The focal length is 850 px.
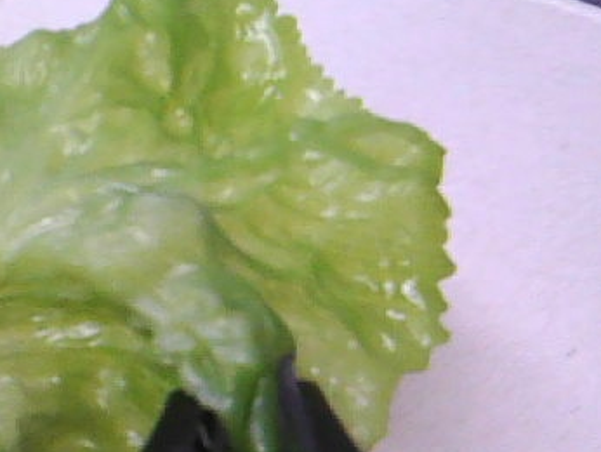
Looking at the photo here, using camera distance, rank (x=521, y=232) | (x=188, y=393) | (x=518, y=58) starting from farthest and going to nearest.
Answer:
(x=518, y=58), (x=521, y=232), (x=188, y=393)

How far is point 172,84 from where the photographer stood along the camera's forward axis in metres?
0.156

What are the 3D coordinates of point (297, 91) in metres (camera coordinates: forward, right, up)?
(0.171, -0.001, 0.027)

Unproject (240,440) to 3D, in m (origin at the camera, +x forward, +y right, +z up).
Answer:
(0.098, -0.007, -0.025)

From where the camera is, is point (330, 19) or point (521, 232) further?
point (330, 19)

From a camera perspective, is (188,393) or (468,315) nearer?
(188,393)

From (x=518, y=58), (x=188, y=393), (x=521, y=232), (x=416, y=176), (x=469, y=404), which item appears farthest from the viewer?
(x=518, y=58)

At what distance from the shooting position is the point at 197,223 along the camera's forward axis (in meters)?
0.128

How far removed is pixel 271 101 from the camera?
169 millimetres

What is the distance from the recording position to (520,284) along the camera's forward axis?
282 mm

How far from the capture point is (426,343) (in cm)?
14.5

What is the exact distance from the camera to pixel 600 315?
0.277 metres

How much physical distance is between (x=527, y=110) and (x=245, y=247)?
8.29 inches

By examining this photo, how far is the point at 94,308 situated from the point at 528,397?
168 millimetres

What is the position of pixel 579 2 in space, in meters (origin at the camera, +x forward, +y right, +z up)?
(0.361, 0.113, 0.091)

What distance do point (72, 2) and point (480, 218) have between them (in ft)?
0.619

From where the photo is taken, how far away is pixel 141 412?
0.129 metres

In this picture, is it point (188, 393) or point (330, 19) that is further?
point (330, 19)

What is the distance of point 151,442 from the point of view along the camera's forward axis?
0.095 meters

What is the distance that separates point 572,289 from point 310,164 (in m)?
0.159

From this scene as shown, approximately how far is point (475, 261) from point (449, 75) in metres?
0.085

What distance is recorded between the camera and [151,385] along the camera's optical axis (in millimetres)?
128

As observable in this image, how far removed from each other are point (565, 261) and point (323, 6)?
14.4 cm
